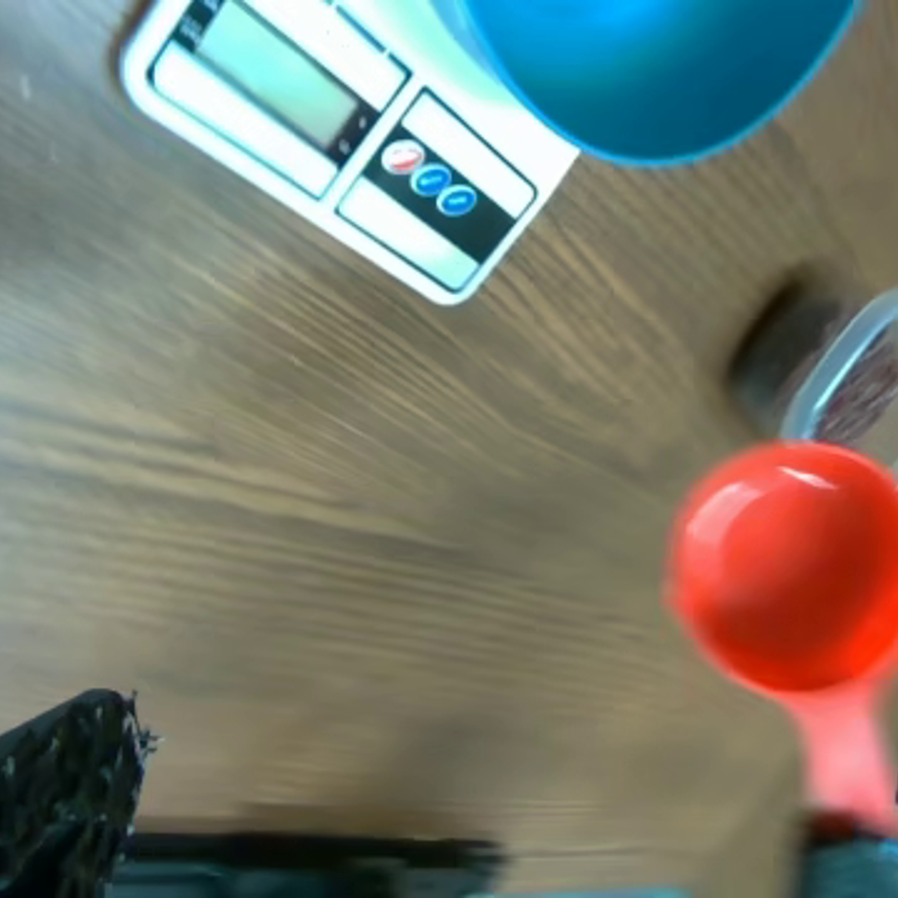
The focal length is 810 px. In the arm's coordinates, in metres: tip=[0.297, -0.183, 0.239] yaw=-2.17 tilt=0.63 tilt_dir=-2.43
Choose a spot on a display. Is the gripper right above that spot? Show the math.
Display: pixel (243, 48)
Spot straight below the gripper: (98, 192)
Error right in the image: about 0.049 m
Error up in the image: about 0.042 m
Image right, in the arm's axes = (cos(yaw), sin(yaw)) = (cos(-2.17), sin(-2.17)) = (-0.564, -0.826)
Image up, in the arm's axes = (-sin(yaw), cos(yaw)) = (0.826, -0.564)
Move = error right * image right + error up * image up = 0.049 * (-0.564, -0.826) + 0.042 * (0.826, -0.564) = (0.007, -0.064) m
Goal = tip + move = (0.297, -0.183) + (0.007, -0.064) = (0.304, -0.247) m
Distance to move = sqrt(0.007^2 + (-0.064)^2) = 0.064 m
Lined up (within 0.02 m)? 0.064 >= 0.02, so no
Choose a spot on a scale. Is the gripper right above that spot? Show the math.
Scale: pixel (330, 96)
Spot straight below the gripper: (98, 192)
Error right in the image: about 0.075 m
Error up in the image: about 0.026 m
Image right, in the arm's axes = (cos(yaw), sin(yaw)) = (cos(-2.17), sin(-2.17)) = (-0.564, -0.826)
Image up, in the arm's axes = (-sin(yaw), cos(yaw)) = (0.826, -0.564)
Move = error right * image right + error up * image up = 0.075 * (-0.564, -0.826) + 0.026 * (0.826, -0.564) = (-0.021, -0.077) m
Goal = tip + move = (0.297, -0.183) + (-0.021, -0.077) = (0.276, -0.260) m
Distance to move = sqrt((-0.021)^2 + (-0.077)^2) = 0.080 m
Lined up (within 0.02 m)? 0.080 >= 0.02, so no
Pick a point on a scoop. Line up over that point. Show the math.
Scoop: pixel (809, 552)
Spot straight below the gripper: (98, 192)
Error right in the image: about 0.124 m
Error up in the image: about -0.067 m
Image right, in the arm's axes = (cos(yaw), sin(yaw)) = (cos(-2.17), sin(-2.17)) = (-0.564, -0.826)
Image up, in the arm's axes = (-sin(yaw), cos(yaw)) = (0.826, -0.564)
Move = error right * image right + error up * image up = 0.124 * (-0.564, -0.826) + (-0.067) * (0.826, -0.564) = (-0.125, -0.065) m
Goal = tip + move = (0.297, -0.183) + (-0.125, -0.065) = (0.172, -0.248) m
Distance to move = sqrt((-0.125)^2 + (-0.065)^2) = 0.141 m
Lined up already (within 0.02 m)? 0.141 >= 0.02, so no
